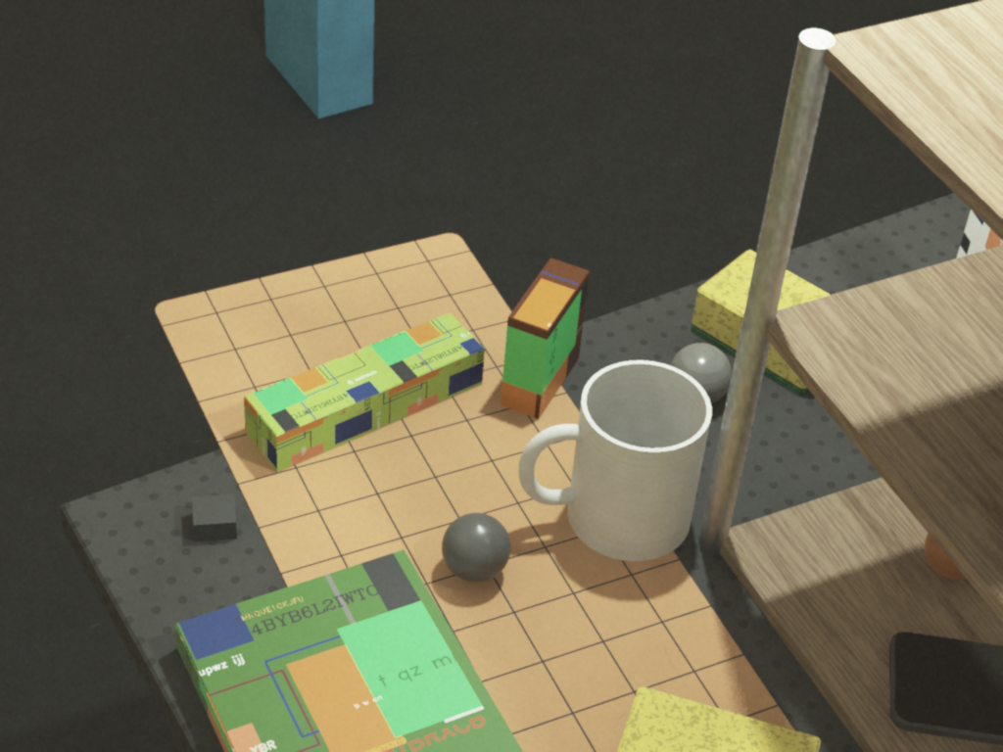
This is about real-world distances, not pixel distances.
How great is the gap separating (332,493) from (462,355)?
0.13 meters

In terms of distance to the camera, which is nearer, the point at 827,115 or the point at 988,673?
the point at 988,673

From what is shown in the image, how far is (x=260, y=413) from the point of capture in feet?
3.98

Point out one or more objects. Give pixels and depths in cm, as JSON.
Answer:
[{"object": "mug", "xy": [624, 479], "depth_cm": 113.9}]

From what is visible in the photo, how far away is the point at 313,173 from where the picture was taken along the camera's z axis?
2.55m

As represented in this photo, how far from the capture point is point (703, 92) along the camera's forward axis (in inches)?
108.21

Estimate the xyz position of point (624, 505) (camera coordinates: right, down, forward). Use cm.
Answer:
(7.5, 8.0, 115.5)

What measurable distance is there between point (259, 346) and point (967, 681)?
0.53m

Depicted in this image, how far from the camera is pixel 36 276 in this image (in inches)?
93.07

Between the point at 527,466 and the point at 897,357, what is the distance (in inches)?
9.49

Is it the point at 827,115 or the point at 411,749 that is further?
the point at 827,115

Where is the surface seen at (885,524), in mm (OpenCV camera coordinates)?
(247, 95, 1212)

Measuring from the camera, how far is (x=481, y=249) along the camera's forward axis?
245.7 cm

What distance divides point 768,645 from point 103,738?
0.93 meters

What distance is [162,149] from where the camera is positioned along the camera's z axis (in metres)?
2.57

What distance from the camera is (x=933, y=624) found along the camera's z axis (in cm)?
115.4

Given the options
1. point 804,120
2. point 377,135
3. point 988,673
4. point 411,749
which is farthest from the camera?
point 377,135

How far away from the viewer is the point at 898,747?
108.5 centimetres
